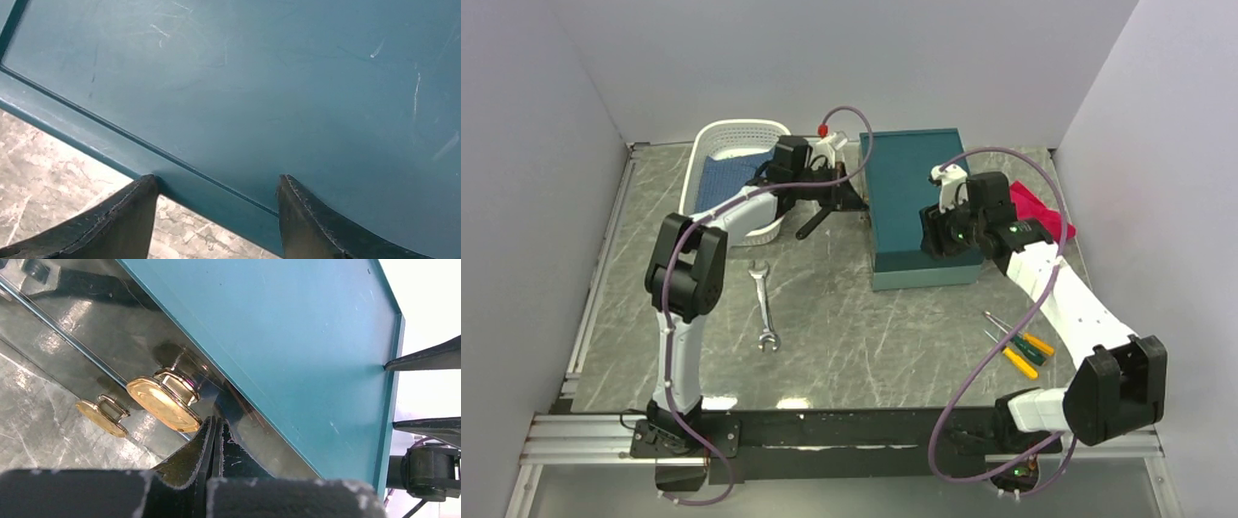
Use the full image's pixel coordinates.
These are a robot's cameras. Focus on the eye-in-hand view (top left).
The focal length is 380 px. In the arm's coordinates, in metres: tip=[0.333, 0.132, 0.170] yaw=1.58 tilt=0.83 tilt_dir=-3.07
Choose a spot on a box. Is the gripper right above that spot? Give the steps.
Box: at (298, 32)
Where the gripper would land: (215, 183)
Offset right in the image ≈ 0.033 m
Offset up in the image ≈ 0.059 m
Image right, in the arm's axes = (cos(yaw), sin(yaw)) = (cos(1.58), sin(1.58)) = (-0.009, 1.000)
Image up, in the arm's axes = (-sin(yaw), cos(yaw)) = (-1.000, -0.009)
Move = offset right × image right + offset up × image up = 0.033 × (-0.009, 1.000) + 0.059 × (-1.000, -0.009) = (-0.059, 0.032) m
New position = tip + move = (0.333, 0.132) + (-0.059, 0.032) = (0.274, 0.164) m
Length of the move = √((-0.059)² + 0.032²) = 0.067 m
Lined up (within 0.02 m)? 0.067 ≥ 0.02, so no
